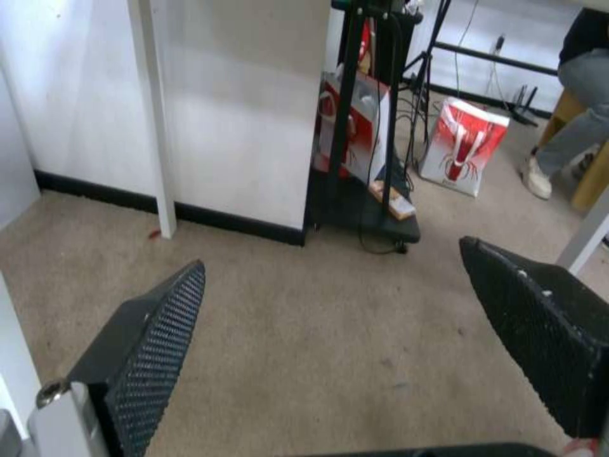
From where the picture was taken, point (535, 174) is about 170 centimeters away.
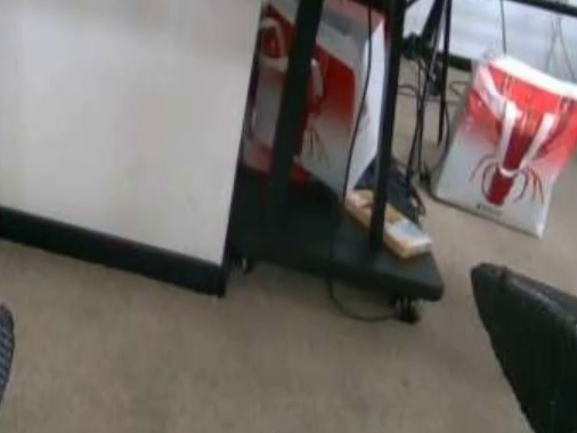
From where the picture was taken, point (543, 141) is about 150 centimeters away.
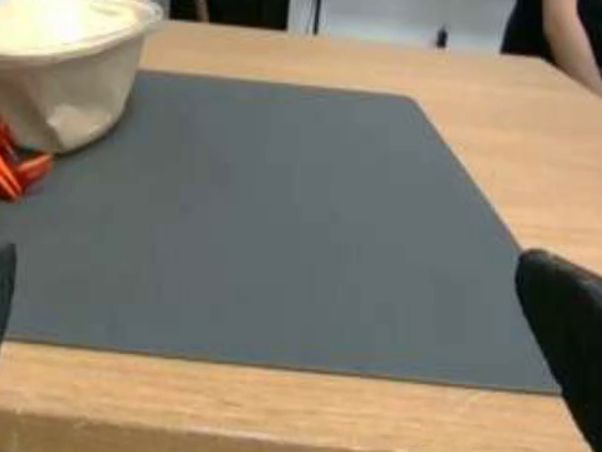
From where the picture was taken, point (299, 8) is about 277 centimeters away.
